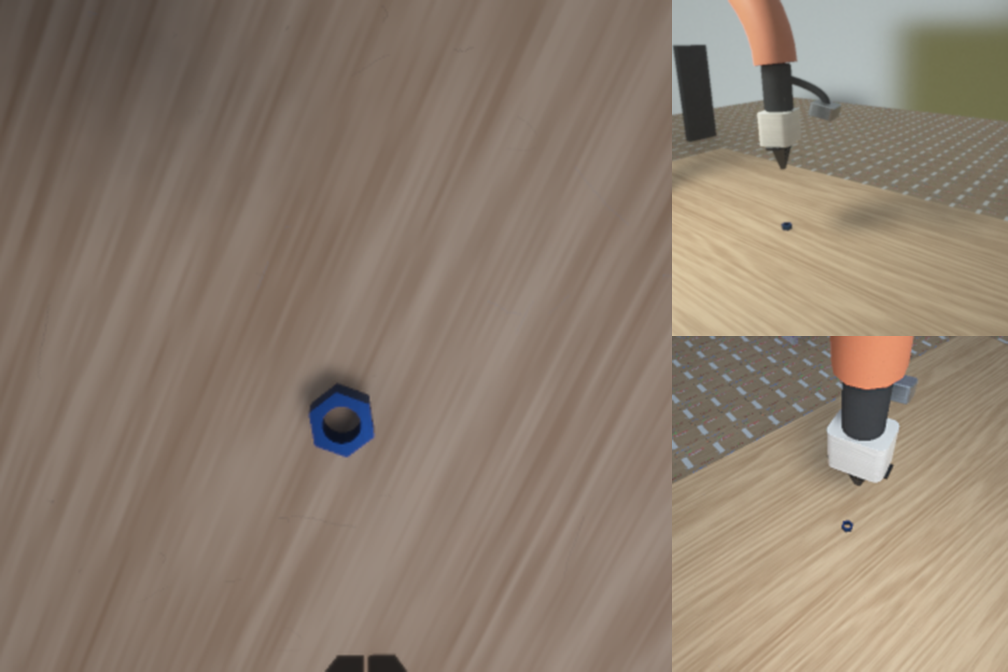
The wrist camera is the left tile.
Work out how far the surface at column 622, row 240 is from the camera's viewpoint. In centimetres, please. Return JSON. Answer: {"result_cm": 22.3}
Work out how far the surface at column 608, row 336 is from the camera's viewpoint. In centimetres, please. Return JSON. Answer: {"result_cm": 23.0}
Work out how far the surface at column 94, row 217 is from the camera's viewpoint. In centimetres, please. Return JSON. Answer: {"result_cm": 22.8}
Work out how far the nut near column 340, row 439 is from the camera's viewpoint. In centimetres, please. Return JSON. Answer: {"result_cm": 23.5}
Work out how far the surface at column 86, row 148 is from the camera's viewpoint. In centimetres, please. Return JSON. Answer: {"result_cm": 22.3}
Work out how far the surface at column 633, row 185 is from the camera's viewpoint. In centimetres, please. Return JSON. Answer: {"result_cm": 21.9}
